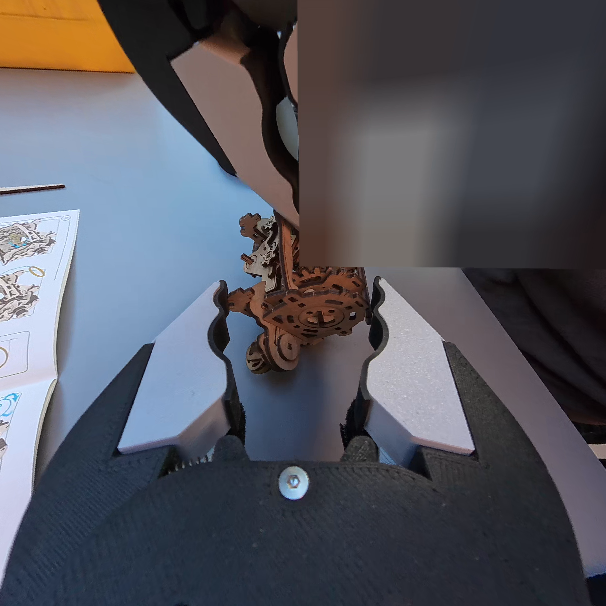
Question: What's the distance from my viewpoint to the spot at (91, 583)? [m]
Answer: 0.039 m

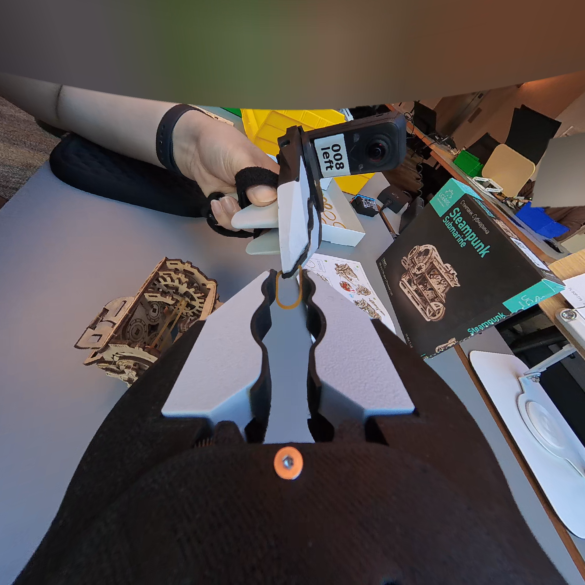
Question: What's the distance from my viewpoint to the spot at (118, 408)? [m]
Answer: 0.064 m

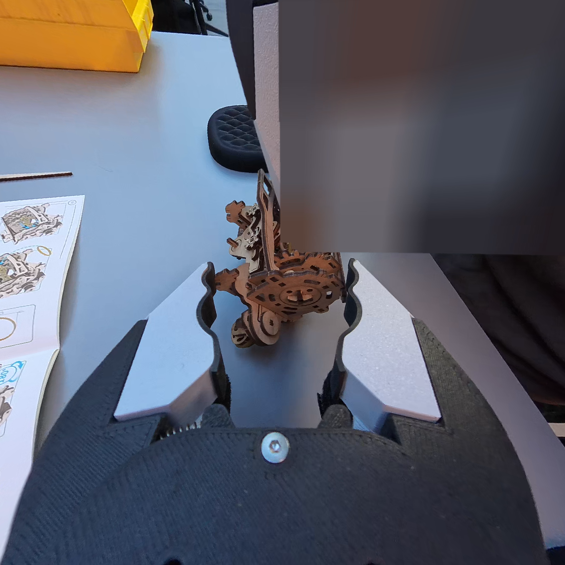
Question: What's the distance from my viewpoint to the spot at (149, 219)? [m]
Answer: 0.220 m

